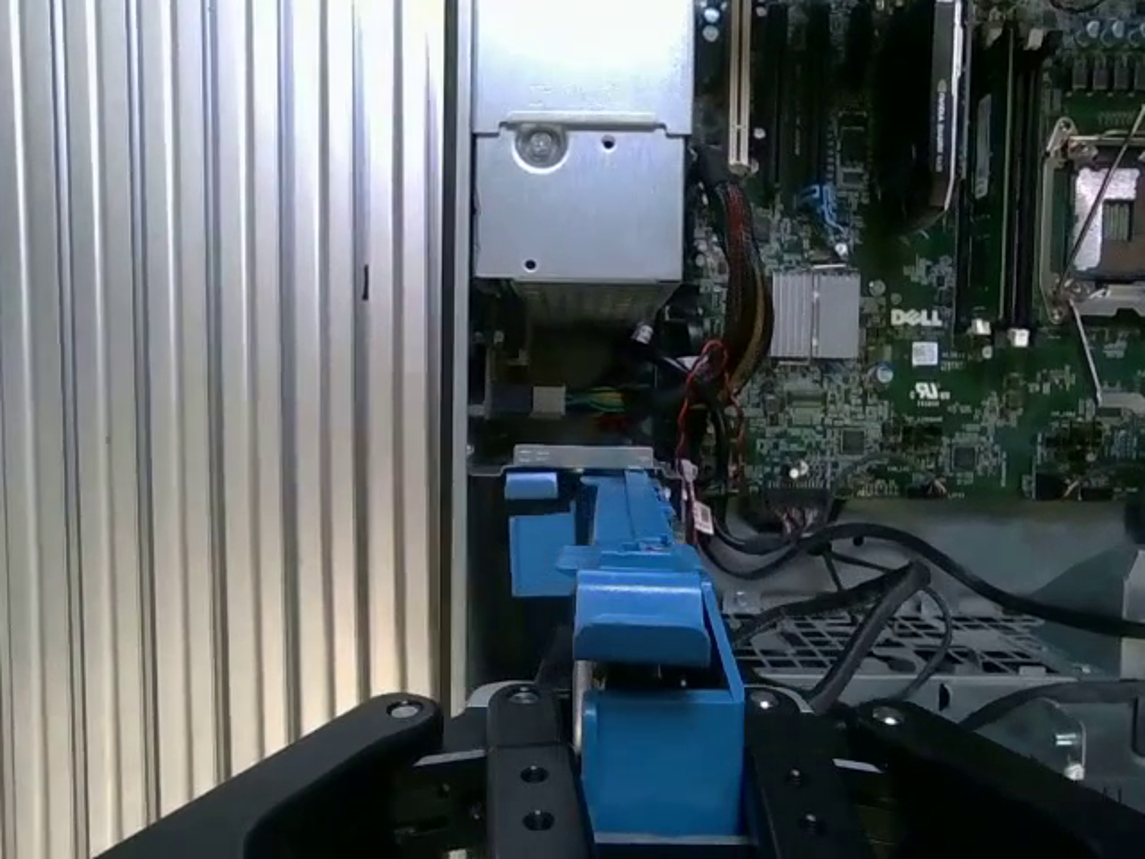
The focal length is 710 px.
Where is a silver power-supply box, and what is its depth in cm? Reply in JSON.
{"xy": [582, 85], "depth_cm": 21.0}
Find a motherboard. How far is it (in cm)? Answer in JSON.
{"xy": [984, 367], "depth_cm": 36.2}
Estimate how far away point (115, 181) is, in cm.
37.4
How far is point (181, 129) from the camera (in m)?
0.37
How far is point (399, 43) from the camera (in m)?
0.38
